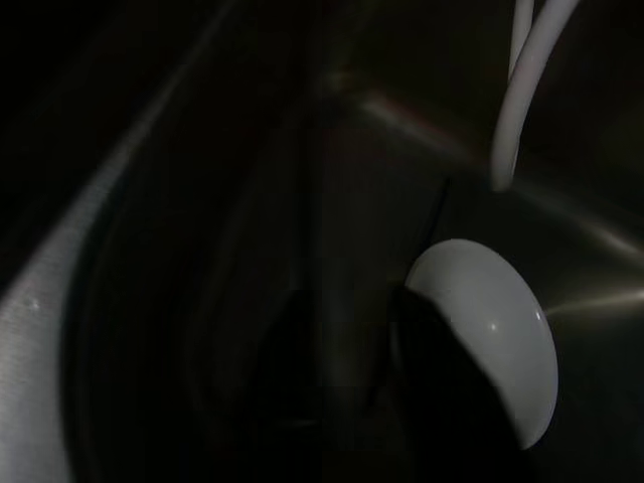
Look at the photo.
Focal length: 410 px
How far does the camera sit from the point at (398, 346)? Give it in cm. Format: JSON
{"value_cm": 9}
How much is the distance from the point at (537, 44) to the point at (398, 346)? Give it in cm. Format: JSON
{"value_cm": 13}
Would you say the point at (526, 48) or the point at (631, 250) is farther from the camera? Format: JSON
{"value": "point at (631, 250)"}
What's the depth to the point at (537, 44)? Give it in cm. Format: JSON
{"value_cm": 15}
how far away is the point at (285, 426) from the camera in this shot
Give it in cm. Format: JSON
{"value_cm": 7}
